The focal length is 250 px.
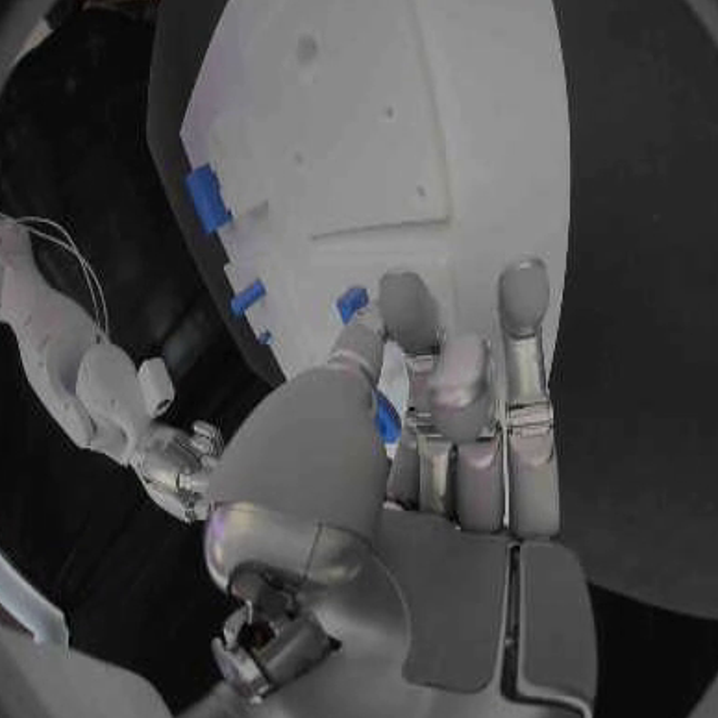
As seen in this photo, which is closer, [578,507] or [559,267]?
[559,267]

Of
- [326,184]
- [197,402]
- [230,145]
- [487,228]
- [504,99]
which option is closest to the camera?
[504,99]

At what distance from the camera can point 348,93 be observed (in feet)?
0.309

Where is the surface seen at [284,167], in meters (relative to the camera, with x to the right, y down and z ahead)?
(-0.052, -0.104, 0.151)

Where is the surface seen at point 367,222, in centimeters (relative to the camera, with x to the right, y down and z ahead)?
(0.4, -5.8, 12.8)

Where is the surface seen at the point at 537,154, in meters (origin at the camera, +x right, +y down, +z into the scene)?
(0.065, -0.062, 0.068)

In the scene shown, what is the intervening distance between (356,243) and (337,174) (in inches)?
1.45

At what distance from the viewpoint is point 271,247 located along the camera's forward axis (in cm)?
22.3

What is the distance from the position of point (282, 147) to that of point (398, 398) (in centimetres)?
17.8

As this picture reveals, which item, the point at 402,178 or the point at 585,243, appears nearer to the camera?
the point at 585,243

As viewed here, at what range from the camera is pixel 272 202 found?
7.29 inches

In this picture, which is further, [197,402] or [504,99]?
[197,402]

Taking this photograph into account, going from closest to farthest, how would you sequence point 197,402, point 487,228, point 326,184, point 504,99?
1. point 504,99
2. point 487,228
3. point 326,184
4. point 197,402

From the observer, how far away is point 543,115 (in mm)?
59

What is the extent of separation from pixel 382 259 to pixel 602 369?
12.7 cm

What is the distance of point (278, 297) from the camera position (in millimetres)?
245

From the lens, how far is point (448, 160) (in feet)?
0.302

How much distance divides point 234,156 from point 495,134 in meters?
0.204

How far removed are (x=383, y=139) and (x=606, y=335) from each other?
12.4 cm

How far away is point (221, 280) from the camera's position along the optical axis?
1.476ft

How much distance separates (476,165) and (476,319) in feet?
0.205

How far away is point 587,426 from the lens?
4.18 inches

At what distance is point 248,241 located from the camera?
0.251 metres
